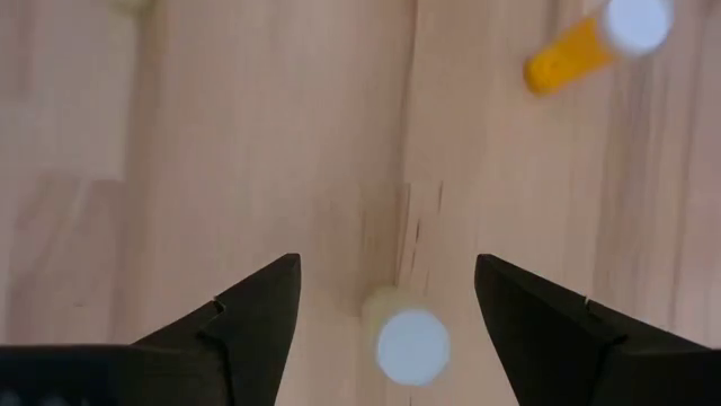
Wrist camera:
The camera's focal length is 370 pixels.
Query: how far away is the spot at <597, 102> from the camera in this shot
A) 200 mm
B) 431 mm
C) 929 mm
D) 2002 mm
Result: A
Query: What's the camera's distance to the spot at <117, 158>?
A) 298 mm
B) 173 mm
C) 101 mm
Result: B
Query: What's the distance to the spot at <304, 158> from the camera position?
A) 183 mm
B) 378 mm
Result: A
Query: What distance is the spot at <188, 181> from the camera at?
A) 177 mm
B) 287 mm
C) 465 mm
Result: A
